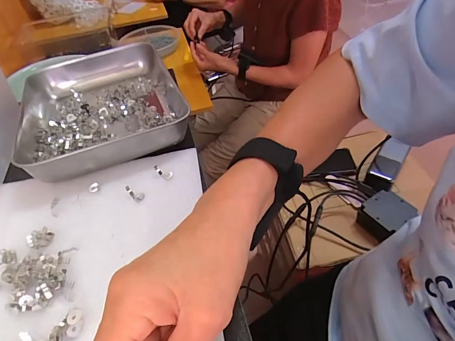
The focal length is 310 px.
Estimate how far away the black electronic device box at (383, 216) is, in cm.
56.6
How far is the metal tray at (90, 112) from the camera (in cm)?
41.8
